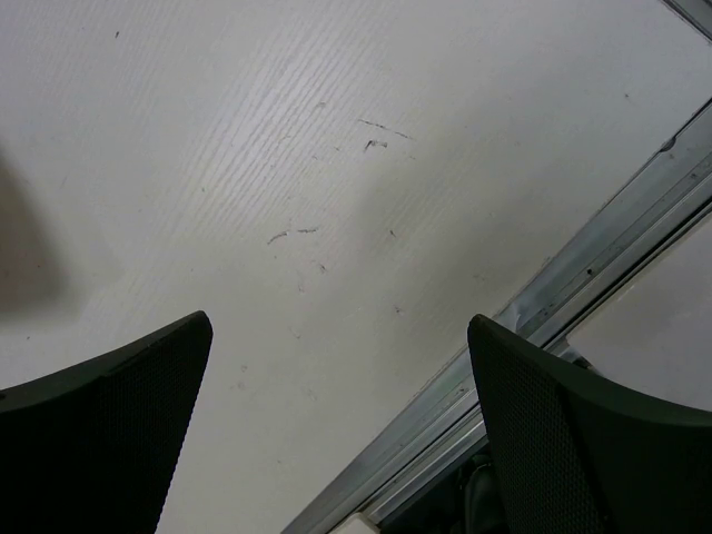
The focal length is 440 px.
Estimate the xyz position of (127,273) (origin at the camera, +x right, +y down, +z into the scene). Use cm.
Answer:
(-16.5, 0.0, 31.2)

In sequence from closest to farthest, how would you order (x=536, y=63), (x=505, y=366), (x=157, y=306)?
(x=505, y=366) → (x=536, y=63) → (x=157, y=306)

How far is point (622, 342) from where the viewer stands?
26.0 cm

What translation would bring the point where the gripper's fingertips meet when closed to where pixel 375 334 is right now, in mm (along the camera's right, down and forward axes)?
(19, 24, 142)

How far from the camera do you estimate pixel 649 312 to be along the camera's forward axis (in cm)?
25.3

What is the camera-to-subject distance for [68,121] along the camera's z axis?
0.289 metres

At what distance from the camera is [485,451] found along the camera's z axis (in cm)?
29.1

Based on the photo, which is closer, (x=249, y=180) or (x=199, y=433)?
(x=249, y=180)

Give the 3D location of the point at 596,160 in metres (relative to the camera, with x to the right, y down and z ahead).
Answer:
(0.134, -0.063, 0.241)

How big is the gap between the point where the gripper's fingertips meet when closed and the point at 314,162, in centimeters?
14.6

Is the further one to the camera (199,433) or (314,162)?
(199,433)

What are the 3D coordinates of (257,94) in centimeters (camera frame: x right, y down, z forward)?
(-6.0, -10.9, 26.2)

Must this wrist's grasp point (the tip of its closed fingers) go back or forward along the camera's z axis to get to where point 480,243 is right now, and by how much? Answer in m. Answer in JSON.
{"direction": "forward", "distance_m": 0.114}

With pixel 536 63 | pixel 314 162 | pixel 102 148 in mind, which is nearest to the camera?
pixel 536 63

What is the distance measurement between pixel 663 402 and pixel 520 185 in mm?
191

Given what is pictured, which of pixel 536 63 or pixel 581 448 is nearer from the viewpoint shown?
pixel 581 448

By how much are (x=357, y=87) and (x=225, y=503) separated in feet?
1.090

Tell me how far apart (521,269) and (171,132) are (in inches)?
9.29

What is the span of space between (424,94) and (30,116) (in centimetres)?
26.4

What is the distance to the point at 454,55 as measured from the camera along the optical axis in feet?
0.782

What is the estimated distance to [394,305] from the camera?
28.3 centimetres

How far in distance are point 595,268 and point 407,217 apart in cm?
11.7

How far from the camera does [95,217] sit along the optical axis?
11.97 inches

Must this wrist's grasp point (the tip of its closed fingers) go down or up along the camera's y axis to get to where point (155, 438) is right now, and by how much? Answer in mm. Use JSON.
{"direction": "down", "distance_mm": 26}

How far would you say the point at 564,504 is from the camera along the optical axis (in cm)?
8.1

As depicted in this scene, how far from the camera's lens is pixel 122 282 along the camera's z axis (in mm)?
314

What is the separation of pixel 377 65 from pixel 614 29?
0.406ft
